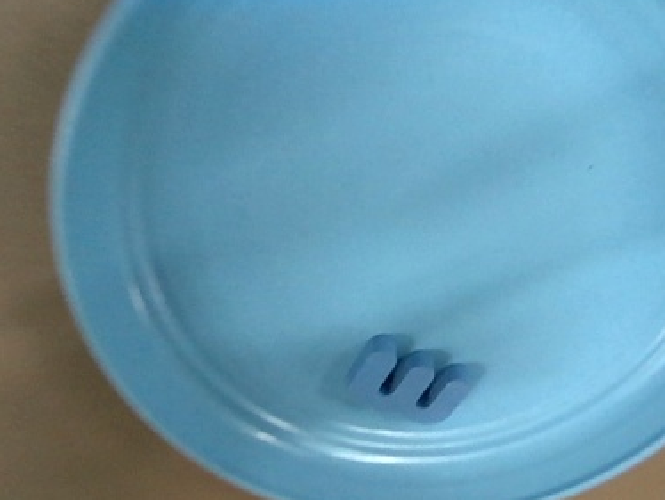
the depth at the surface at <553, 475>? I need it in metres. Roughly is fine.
Approximately 0.22 metres.
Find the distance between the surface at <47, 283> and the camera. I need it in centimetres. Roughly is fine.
Approximately 21 centimetres.
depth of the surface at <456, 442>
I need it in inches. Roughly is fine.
Approximately 9 inches.
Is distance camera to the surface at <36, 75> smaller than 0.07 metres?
No.
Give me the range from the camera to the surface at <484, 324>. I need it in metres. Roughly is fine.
Approximately 0.21 metres.
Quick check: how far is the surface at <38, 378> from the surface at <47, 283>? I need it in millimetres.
Approximately 38 millimetres.
